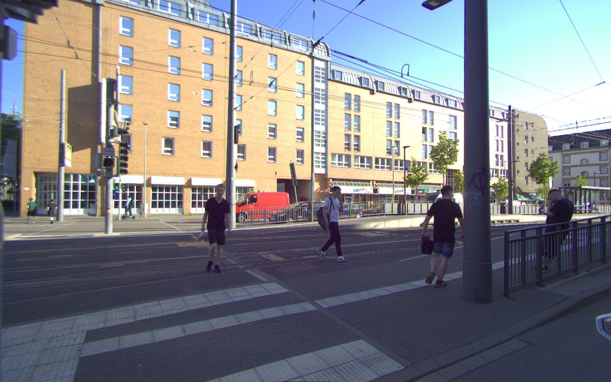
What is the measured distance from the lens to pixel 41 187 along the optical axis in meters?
29.3

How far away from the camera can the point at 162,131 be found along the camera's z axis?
32.3m

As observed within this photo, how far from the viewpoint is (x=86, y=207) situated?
29323 millimetres

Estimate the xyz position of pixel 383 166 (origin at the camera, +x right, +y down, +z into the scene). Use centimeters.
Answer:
(1151, -396, 4739)

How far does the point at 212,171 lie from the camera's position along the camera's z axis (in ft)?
114

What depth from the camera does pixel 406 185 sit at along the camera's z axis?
48.8 metres

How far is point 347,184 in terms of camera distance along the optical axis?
4321 centimetres

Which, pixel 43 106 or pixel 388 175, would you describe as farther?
pixel 388 175

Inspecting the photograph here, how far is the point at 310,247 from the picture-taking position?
9.17 meters

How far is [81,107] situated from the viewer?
95.3ft

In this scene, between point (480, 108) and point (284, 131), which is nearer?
point (480, 108)

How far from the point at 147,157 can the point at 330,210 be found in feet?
96.7

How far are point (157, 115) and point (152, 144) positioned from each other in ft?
9.43

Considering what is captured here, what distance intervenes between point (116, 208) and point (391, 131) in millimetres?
37444

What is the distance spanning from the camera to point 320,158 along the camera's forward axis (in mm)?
41948

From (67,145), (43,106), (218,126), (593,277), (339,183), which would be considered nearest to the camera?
(593,277)

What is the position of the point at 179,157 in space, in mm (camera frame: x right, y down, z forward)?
(-13509, -3644, 33084)

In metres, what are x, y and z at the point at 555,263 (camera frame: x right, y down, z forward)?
(4.42, 1.20, 5.59)

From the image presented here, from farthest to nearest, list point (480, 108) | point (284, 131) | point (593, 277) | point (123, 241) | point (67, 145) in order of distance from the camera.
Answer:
1. point (284, 131)
2. point (67, 145)
3. point (123, 241)
4. point (593, 277)
5. point (480, 108)

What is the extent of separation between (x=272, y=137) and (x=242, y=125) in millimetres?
3892

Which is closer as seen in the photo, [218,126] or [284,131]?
[218,126]

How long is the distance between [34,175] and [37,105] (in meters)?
6.75

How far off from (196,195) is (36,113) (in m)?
15.1
